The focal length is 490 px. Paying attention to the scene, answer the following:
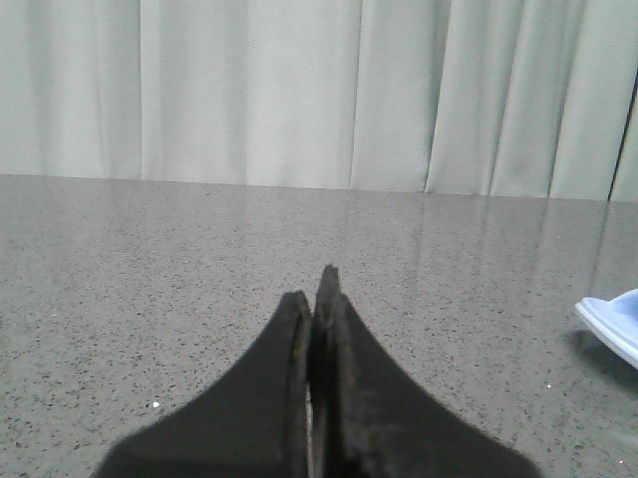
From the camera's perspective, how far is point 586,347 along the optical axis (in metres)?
0.34

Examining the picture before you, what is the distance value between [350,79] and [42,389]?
1.841 feet

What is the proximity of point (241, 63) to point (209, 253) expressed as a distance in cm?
33.9

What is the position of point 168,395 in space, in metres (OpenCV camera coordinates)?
(-0.082, 0.098, 0.268)

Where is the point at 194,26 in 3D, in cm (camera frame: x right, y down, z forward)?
(-17.3, -26.4, 68.1)

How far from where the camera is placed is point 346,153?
74.1 centimetres

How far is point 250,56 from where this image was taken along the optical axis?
69.6cm

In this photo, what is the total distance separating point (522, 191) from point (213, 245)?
20.15 inches

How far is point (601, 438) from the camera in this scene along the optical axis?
25.2cm

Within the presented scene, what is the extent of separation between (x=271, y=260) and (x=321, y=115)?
32.4 centimetres

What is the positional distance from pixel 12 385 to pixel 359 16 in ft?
1.96

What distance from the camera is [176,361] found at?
0.30 m

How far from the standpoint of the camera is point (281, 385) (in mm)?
74

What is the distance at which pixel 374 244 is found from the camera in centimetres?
52.5

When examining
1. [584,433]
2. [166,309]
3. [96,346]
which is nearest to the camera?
[584,433]

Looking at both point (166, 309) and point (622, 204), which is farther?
point (622, 204)

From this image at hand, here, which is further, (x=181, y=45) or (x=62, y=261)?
(x=181, y=45)

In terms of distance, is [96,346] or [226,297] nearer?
[96,346]

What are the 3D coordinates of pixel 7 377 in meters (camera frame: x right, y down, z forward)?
(-0.176, 0.091, 0.277)

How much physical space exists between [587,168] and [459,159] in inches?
7.92

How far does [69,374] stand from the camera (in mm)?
282

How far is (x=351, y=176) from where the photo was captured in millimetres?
753

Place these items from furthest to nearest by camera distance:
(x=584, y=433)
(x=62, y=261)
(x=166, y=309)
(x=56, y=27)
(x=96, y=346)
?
1. (x=56, y=27)
2. (x=62, y=261)
3. (x=166, y=309)
4. (x=96, y=346)
5. (x=584, y=433)
